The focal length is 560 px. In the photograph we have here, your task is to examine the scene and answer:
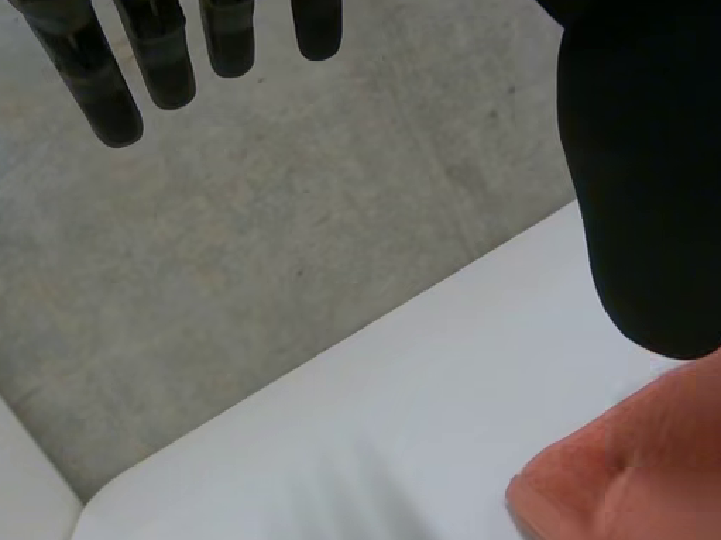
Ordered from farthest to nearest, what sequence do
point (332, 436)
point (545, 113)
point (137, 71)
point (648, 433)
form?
point (545, 113)
point (137, 71)
point (332, 436)
point (648, 433)

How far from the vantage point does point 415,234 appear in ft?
2.287

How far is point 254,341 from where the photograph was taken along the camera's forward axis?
665 millimetres

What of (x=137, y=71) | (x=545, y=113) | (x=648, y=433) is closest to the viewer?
(x=648, y=433)

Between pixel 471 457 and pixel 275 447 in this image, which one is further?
pixel 275 447

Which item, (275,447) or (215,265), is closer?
(275,447)

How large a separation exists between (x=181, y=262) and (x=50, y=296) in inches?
5.80

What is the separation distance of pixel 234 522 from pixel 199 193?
35.6 centimetres

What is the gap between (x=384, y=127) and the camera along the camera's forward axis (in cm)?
66.8

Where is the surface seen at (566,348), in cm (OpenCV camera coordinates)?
(15.5, 6.0, 42.6)

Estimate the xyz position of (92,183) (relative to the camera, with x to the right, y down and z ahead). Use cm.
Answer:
(-29.5, -9.5, 59.4)

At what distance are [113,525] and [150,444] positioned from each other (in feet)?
0.422

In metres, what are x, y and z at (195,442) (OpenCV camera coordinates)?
(-0.189, 0.197, 0.624)

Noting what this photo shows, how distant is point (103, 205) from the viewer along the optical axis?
60.0 centimetres

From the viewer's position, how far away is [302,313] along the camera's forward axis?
0.674 metres

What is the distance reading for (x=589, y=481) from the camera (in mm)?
298

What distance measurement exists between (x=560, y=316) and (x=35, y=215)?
0.542 metres

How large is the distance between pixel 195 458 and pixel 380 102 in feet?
1.493

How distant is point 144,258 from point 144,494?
253 mm

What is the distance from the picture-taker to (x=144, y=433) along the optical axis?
646 millimetres

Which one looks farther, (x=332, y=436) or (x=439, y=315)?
(x=439, y=315)

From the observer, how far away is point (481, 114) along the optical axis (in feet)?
2.286

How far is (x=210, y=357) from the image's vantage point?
0.654m
